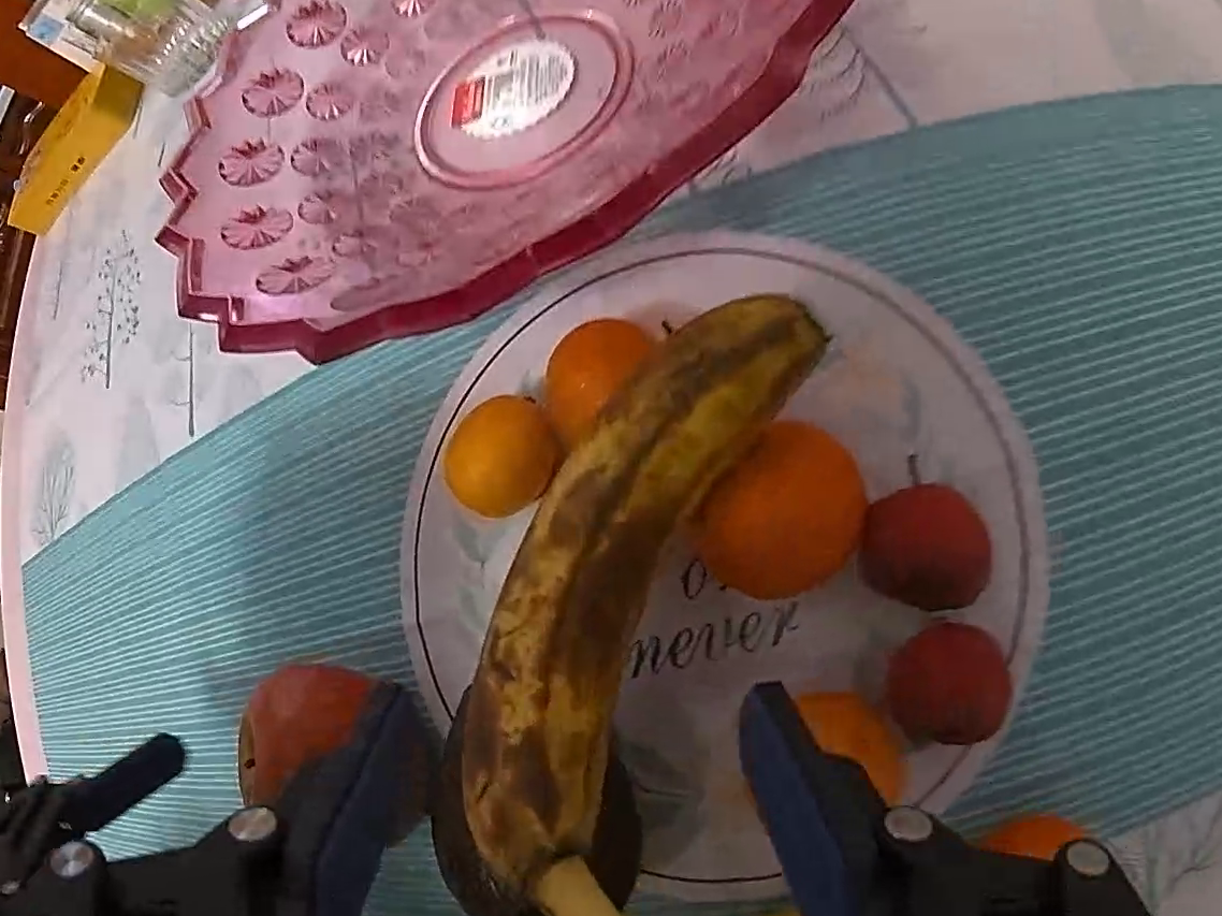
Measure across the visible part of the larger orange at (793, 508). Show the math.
Physical size ≈ 4.3 cm
Opposite edges: (726, 584), (845, 450)
Apparent size = √((845 − 726)² + (584 − 450)²) = 179 px
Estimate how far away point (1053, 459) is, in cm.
14.8
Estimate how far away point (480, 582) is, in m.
0.213
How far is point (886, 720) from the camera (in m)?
0.160
